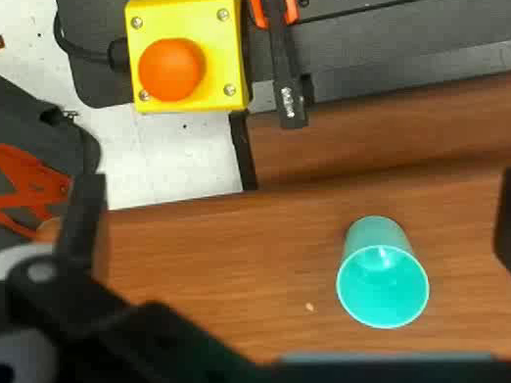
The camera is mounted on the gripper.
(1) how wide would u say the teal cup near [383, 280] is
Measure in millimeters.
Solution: about 48 millimeters
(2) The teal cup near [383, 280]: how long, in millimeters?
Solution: about 69 millimeters
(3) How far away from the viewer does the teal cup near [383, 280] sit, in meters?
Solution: about 0.410 meters
